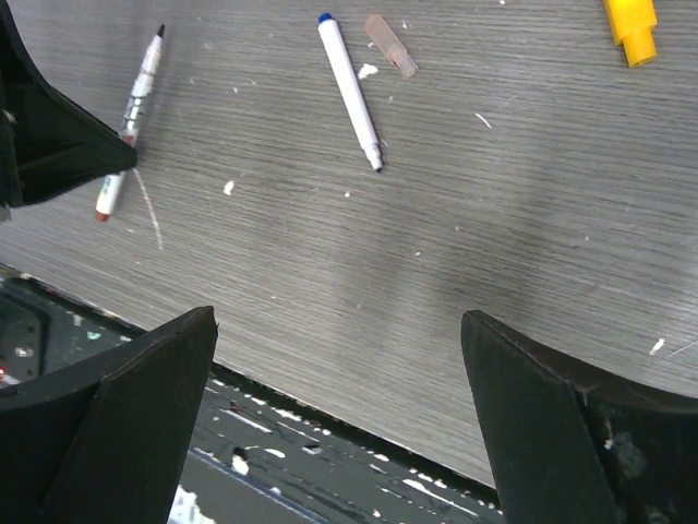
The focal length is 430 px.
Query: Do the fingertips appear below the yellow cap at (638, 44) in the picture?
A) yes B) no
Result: A
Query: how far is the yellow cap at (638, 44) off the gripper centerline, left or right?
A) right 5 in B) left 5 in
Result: A
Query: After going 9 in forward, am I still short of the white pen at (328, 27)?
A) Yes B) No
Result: B
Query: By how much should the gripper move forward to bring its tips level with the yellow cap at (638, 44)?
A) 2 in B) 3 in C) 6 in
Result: B
